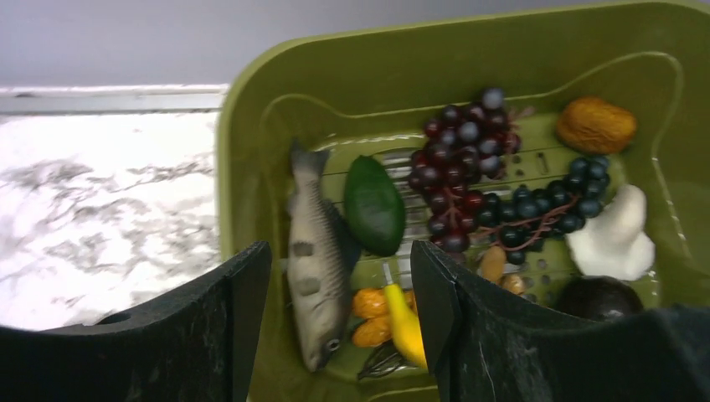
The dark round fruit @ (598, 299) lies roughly 258 mm from the fingertips.
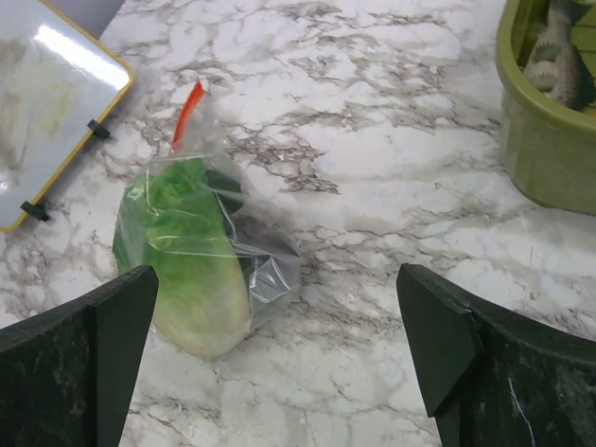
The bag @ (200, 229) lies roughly 208 mm from the fingertips.
